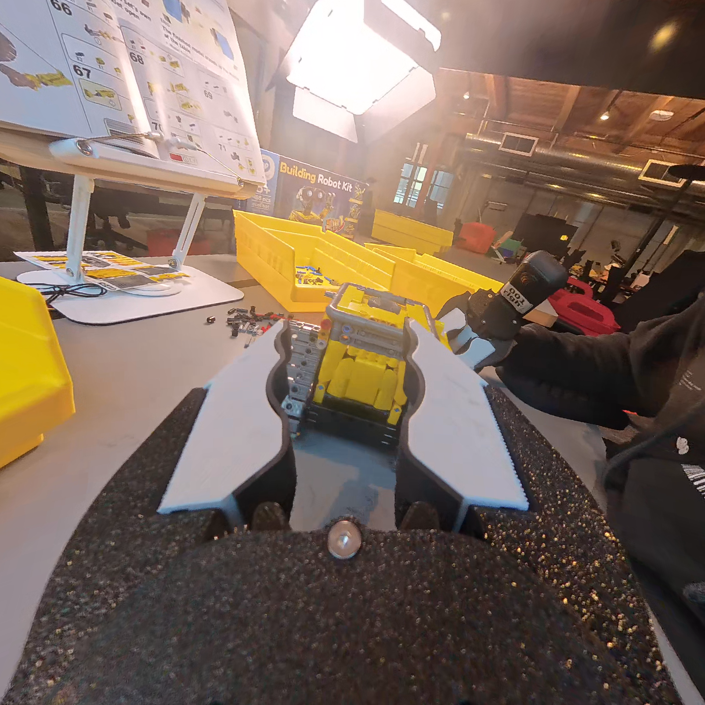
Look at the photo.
larger camera distance the surface at (170, 163) or the surface at (97, 79): surface at (170, 163)
the surface at (191, 317) camera depth (cm): 38.8
line length the surface at (191, 317) to the surface at (702, 358) (cm): 56.4
3D distance between the surface at (170, 163) and the surface at (97, 79) (cm): 7.6
